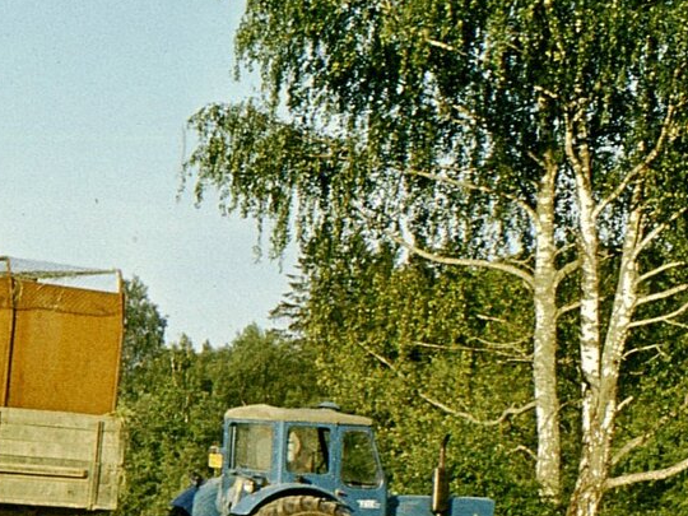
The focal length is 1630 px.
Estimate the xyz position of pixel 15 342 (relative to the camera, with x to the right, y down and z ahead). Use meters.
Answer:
(-3.32, 0.85, 16.29)

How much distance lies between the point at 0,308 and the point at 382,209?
25.0 ft

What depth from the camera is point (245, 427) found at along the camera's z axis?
16.7 meters

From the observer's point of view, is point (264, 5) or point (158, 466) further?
point (158, 466)

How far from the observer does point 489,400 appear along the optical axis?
25022 mm

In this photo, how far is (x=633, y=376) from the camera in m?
25.5

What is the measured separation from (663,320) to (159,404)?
23.8 m

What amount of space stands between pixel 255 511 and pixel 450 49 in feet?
24.5

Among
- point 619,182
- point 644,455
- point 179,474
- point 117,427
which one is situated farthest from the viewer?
point 179,474

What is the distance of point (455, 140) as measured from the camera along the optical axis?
72.8ft

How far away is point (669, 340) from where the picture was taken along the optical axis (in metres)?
24.4

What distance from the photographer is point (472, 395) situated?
25.3 m

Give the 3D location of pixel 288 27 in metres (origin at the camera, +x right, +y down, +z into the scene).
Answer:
(-0.73, -3.03, 21.50)

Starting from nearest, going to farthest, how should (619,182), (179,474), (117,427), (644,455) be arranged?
(117,427) < (619,182) < (644,455) < (179,474)

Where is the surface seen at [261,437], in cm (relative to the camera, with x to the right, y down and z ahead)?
(-83, 182, 1653)

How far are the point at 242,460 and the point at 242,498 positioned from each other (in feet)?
2.29

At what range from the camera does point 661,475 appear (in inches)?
880

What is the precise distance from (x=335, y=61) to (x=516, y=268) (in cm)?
373

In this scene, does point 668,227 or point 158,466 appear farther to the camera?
point 158,466

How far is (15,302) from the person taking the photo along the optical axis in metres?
16.4

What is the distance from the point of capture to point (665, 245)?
2160cm

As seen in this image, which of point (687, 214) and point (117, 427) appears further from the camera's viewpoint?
point (687, 214)

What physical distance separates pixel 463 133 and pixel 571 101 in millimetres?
1815
